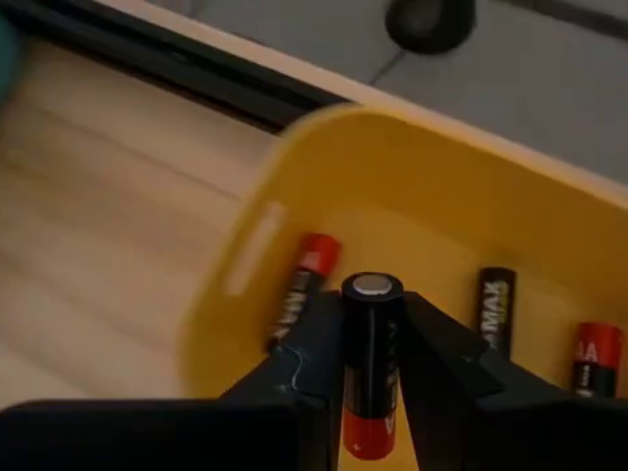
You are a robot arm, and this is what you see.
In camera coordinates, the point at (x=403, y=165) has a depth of 14.7 cm.
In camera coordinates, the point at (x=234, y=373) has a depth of 13.4 cm.
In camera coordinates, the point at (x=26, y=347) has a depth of 17.8 cm.
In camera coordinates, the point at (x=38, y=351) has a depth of 17.7 cm.
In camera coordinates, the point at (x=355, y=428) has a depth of 9.8 cm.
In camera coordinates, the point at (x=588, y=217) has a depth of 12.9 cm.
